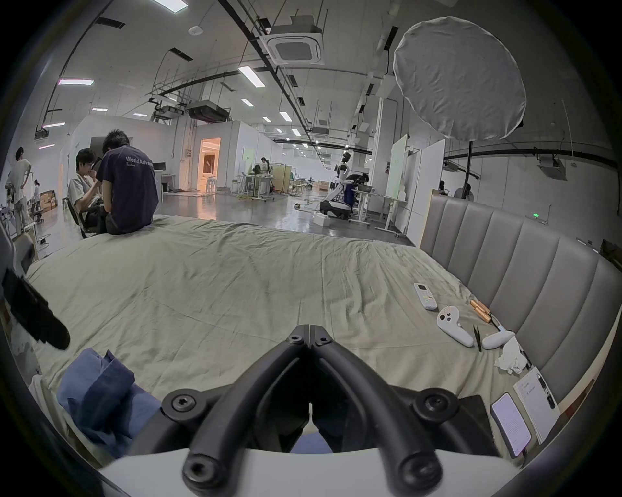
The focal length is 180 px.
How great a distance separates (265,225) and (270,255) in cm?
249.5

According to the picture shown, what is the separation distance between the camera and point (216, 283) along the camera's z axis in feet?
1.49

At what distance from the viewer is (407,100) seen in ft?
14.12

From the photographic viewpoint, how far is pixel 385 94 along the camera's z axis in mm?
3367

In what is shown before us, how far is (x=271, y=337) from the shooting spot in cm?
32.3

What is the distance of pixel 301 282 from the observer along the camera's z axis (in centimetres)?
52.6

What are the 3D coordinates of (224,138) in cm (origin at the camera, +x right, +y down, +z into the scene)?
(-341.5, -435.9, 587.8)

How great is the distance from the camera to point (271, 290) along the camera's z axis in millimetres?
472

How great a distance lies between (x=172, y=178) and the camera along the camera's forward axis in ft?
18.32

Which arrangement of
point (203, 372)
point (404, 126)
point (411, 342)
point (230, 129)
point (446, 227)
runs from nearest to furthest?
1. point (203, 372)
2. point (411, 342)
3. point (446, 227)
4. point (404, 126)
5. point (230, 129)

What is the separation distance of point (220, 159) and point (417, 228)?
714.5 centimetres

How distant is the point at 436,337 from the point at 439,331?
32 mm

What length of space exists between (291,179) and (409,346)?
7175mm

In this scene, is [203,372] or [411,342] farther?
[411,342]

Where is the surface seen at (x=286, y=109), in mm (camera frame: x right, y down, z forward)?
(-997, -5593, 5960)

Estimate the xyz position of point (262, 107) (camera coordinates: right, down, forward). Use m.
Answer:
(-2.014, -5.811, 5.908)

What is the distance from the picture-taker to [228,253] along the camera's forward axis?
63.7cm

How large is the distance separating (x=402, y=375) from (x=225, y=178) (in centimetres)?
765.0

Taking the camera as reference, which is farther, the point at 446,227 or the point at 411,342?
the point at 446,227

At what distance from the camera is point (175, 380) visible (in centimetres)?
18.5

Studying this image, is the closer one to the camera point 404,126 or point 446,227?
point 446,227

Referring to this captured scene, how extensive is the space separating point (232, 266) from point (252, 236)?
32.5 cm

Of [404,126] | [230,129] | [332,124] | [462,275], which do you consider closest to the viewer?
[462,275]
